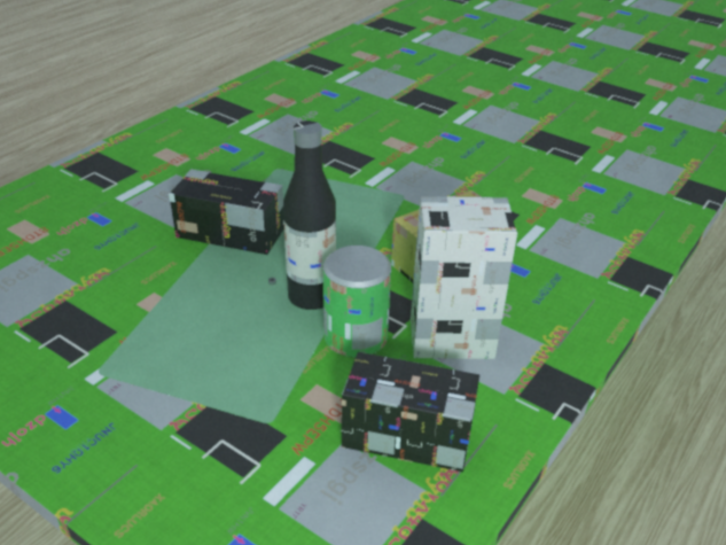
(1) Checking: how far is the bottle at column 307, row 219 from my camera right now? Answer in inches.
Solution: 34.3
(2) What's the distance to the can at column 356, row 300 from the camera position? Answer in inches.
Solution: 32.7
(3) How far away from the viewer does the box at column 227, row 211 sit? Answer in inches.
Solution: 39.8
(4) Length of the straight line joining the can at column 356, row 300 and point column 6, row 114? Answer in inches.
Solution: 86.8
